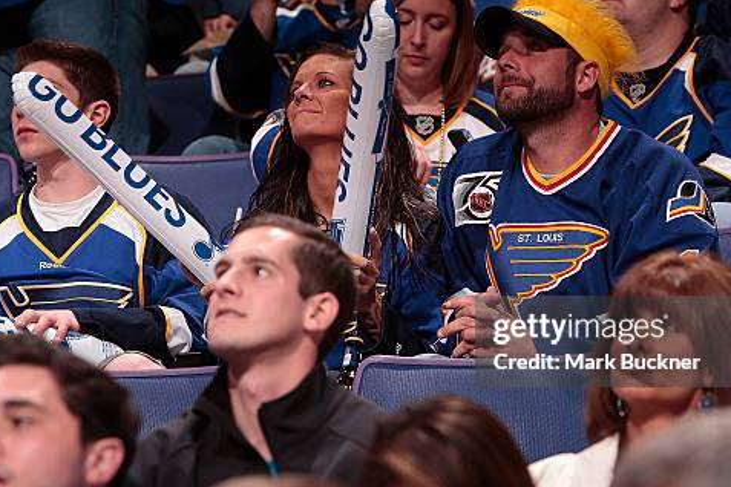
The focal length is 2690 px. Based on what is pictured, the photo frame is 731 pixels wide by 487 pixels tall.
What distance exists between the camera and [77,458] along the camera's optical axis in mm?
3825

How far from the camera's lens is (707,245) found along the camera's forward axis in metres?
5.48

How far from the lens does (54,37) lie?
725 cm

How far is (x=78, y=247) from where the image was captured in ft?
19.3

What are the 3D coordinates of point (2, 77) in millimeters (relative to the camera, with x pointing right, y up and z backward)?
(-992, 454, -7350)

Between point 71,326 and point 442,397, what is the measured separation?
1.79 meters

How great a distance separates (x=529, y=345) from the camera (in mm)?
4917

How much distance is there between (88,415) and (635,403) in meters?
0.85

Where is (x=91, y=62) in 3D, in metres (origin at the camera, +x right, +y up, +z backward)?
(-0.65, 0.43, -6.37)

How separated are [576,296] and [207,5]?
365 centimetres

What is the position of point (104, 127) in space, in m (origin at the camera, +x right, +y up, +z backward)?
(-0.62, 0.28, -6.44)

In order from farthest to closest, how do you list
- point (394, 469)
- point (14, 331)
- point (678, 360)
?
point (14, 331) → point (678, 360) → point (394, 469)

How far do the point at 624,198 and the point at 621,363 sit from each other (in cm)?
145

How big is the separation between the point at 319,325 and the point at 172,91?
11.7ft

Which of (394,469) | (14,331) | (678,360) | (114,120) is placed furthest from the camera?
(114,120)

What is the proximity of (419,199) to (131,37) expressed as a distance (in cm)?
165

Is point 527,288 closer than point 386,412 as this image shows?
No

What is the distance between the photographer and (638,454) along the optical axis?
2.93m

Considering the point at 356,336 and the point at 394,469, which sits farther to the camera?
the point at 356,336

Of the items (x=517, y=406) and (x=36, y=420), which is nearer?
(x=36, y=420)

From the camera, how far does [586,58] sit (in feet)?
19.4

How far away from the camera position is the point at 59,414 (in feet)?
12.6

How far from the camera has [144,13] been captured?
296 inches
